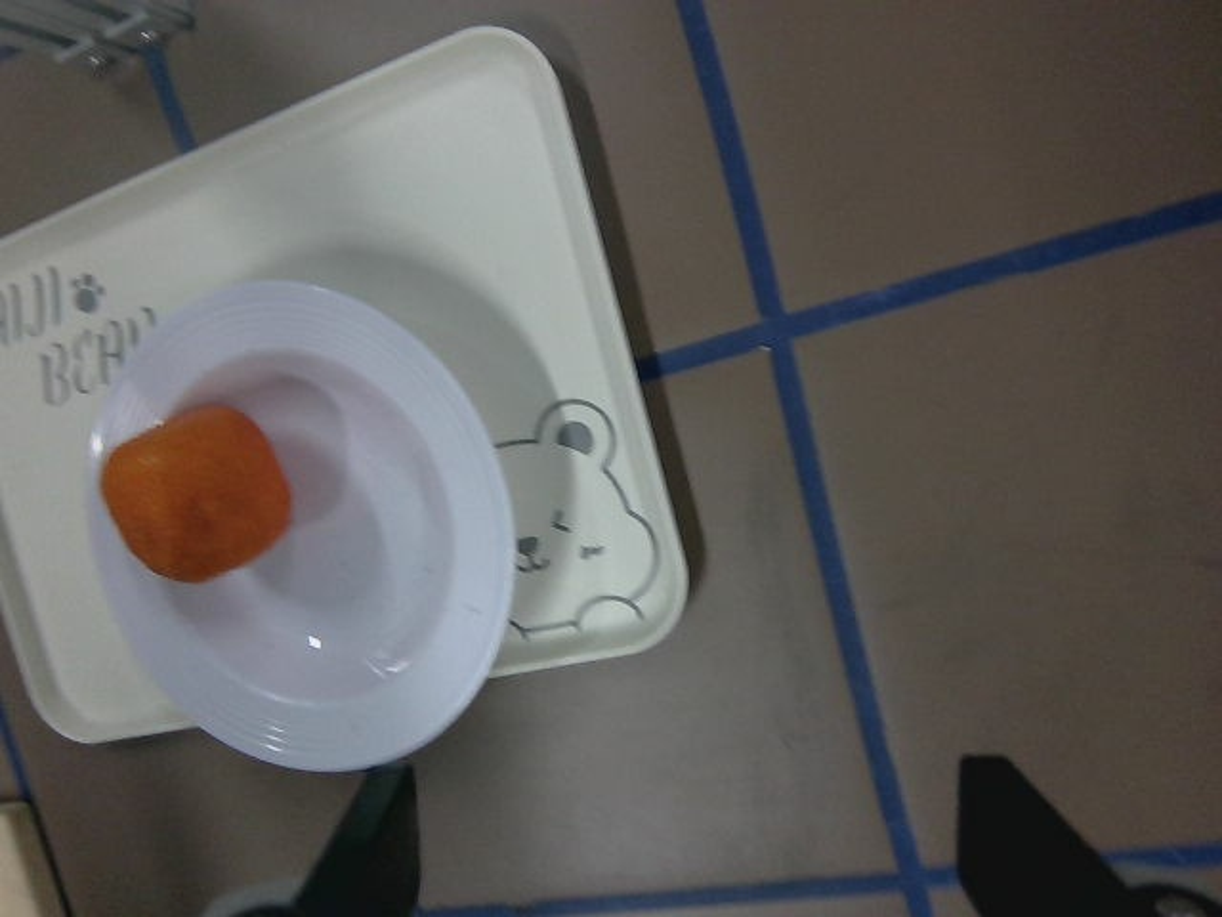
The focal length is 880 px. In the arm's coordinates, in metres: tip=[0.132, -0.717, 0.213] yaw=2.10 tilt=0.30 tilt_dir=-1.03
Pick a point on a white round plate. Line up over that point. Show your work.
White round plate: pixel (325, 658)
Where the gripper would land: (800, 552)
Error right in the image ~ -0.230 m
Error up in the image ~ -0.064 m
Image right, in the arm's axes = (cos(yaw), sin(yaw)) = (cos(2.10), sin(2.10)) = (-0.505, 0.863)
Image up, in the arm's axes = (-sin(yaw), cos(yaw)) = (-0.863, -0.505)
Move = error right * image right + error up * image up = -0.230 * (-0.505, 0.863) + (-0.064) * (-0.863, -0.505) = (0.171, -0.166) m
Target = tip + move = (0.132, -0.717) + (0.171, -0.166) = (0.303, -0.883) m
Length of the move = sqrt(0.171**2 + (-0.166)**2) = 0.238 m
Already lined up (within 0.02 m)? 0.238 >= 0.02, so no
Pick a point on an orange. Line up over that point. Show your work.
Orange: pixel (197, 497)
Where the gripper would land: (800, 552)
Error right in the image ~ -0.241 m
Error up in the image ~ 0.025 m
Image right, in the arm's axes = (cos(yaw), sin(yaw)) = (cos(2.10), sin(2.10)) = (-0.505, 0.863)
Image up, in the arm's axes = (-sin(yaw), cos(yaw)) = (-0.863, -0.505)
Move = error right * image right + error up * image up = -0.241 * (-0.505, 0.863) + 0.025 * (-0.863, -0.505) = (0.100, -0.221) m
Target = tip + move = (0.132, -0.717) + (0.100, -0.221) = (0.232, -0.938) m
Length of the move = sqrt(0.100**2 + (-0.221)**2) = 0.243 m
Already lined up (within 0.02 m)? 0.243 >= 0.02, so no
